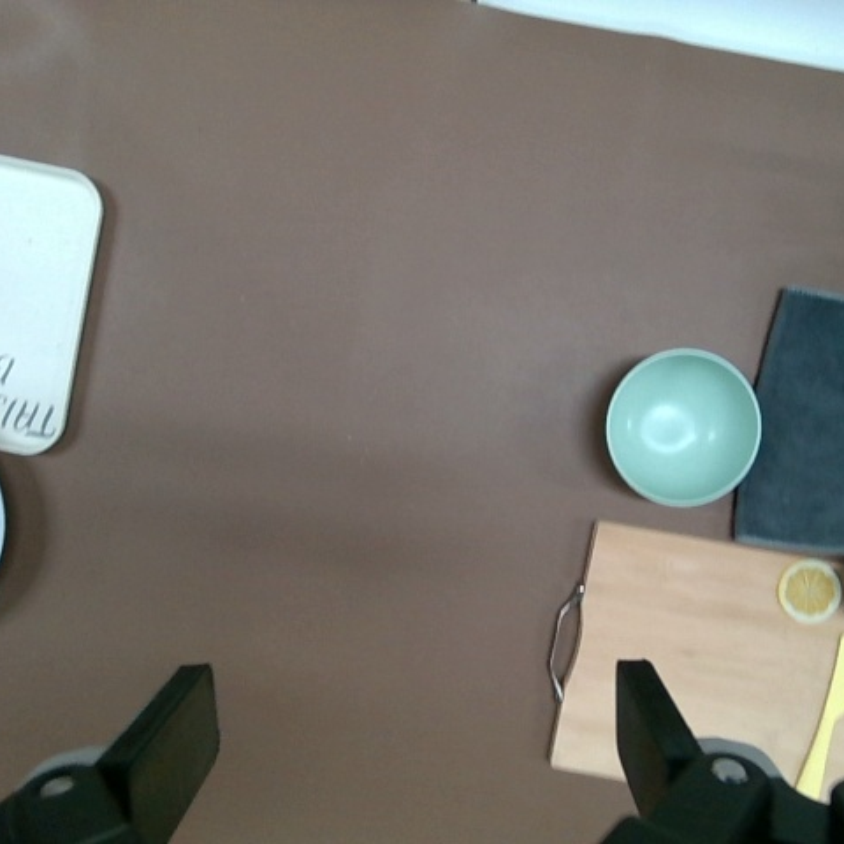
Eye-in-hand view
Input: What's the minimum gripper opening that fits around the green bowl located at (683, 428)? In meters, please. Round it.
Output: approx. 0.13 meters
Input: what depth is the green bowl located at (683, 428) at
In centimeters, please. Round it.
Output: approx. 62 centimeters
